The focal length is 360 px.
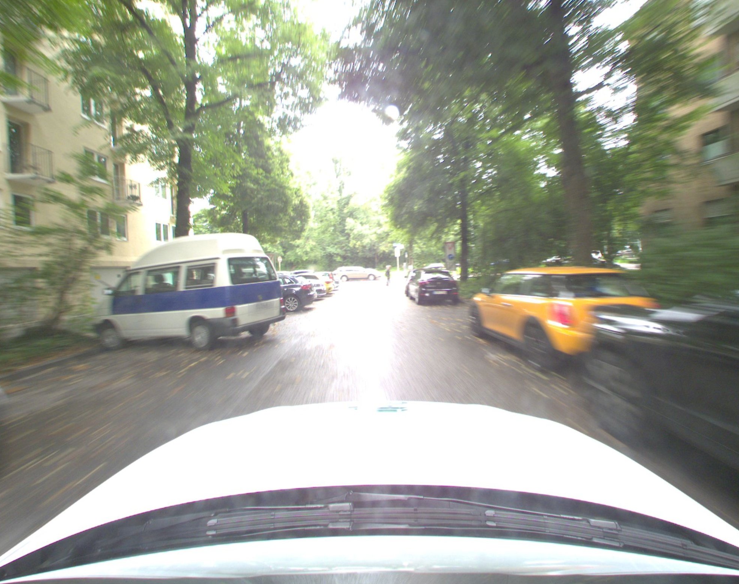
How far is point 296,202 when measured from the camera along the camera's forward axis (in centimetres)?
2035

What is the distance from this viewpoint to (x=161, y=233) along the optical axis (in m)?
23.1

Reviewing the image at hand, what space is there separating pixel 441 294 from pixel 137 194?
18062 mm

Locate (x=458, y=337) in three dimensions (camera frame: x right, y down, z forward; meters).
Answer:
(1.81, 0.90, 7.51)

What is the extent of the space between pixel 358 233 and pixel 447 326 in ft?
207

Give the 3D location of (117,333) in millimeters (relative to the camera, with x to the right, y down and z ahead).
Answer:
(-5795, 931, 8547)

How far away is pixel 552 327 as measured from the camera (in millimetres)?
4870

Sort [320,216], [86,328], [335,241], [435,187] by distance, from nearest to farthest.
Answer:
[86,328]
[435,187]
[320,216]
[335,241]

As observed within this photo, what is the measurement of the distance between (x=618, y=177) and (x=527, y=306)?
13472mm

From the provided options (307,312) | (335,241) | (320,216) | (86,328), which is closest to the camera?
(86,328)

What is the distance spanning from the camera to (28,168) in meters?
13.9

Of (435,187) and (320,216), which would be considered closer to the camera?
(435,187)

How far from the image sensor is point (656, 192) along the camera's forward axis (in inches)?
588

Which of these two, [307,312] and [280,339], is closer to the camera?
[280,339]

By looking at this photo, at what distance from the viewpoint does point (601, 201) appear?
14262mm

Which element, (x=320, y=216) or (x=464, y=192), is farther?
(x=320, y=216)

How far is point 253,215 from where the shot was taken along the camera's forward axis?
72.2 ft

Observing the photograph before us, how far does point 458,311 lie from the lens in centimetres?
1209

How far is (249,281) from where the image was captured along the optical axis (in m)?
7.37

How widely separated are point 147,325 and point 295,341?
3293 mm

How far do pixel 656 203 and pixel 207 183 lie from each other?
20.2 metres

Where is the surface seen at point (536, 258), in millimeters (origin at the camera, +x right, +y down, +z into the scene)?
(8200, -1632, 17747)

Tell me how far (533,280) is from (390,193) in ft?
48.4
